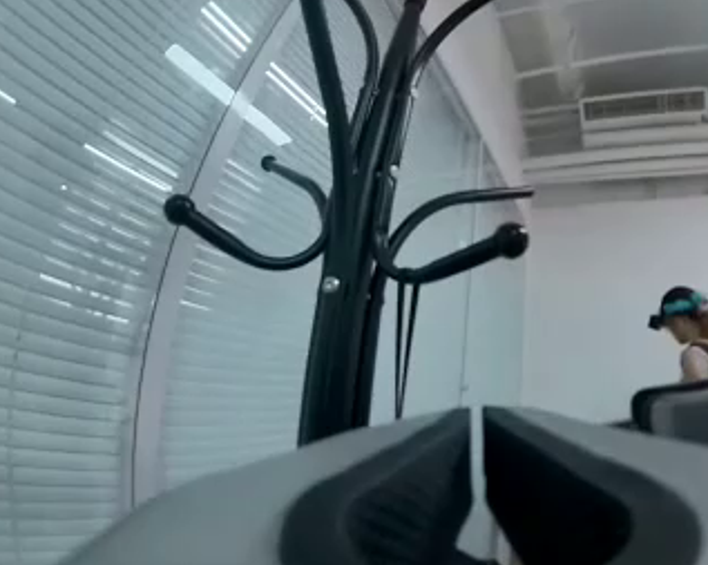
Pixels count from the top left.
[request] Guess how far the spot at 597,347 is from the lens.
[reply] The camera is 2.16 m from the spot at 597,347.
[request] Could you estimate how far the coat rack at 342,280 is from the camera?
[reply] Roughly 0.27 m from the viewpoint.
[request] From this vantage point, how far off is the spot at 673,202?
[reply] Estimated at 2.06 m.
